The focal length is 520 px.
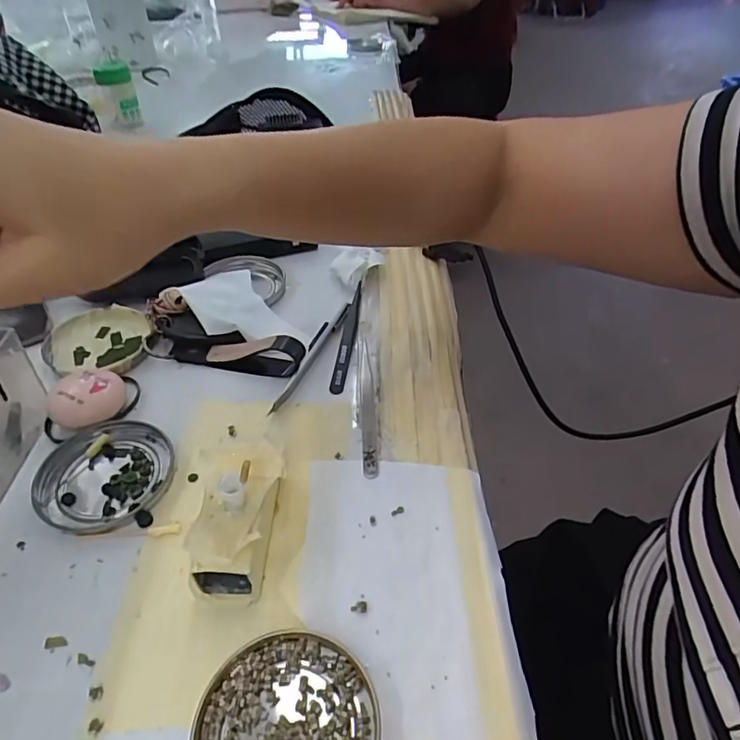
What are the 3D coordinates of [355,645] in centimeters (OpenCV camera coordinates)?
(-0.7, 13.6, 25.8)

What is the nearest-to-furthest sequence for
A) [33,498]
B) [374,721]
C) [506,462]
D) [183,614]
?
[374,721] < [183,614] < [33,498] < [506,462]

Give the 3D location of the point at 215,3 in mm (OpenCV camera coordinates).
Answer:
(-478, -1138, 1617)

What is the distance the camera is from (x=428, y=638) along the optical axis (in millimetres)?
261

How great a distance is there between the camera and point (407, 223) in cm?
31.9

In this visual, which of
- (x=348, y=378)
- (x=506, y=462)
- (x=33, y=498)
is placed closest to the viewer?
(x=33, y=498)

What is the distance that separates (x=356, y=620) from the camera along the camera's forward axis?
0.877 ft

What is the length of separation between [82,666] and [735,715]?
286 mm

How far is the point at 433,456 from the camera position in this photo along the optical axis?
34.4cm

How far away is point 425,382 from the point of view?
389 mm

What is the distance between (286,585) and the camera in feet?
0.91

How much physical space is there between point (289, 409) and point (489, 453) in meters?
1.00

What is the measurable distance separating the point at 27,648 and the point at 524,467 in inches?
45.46

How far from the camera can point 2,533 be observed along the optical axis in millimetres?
300

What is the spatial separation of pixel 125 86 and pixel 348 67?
0.45 metres

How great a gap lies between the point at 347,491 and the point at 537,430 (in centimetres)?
107.2

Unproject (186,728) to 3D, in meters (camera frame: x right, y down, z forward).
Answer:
(-0.082, 0.161, 0.234)

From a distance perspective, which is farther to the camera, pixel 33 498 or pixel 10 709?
pixel 33 498

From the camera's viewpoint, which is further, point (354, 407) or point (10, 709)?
point (354, 407)

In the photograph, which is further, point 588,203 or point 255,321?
point 255,321

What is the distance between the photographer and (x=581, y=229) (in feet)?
1.10

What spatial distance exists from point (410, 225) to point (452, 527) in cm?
18.3

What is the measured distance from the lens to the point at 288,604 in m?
0.27
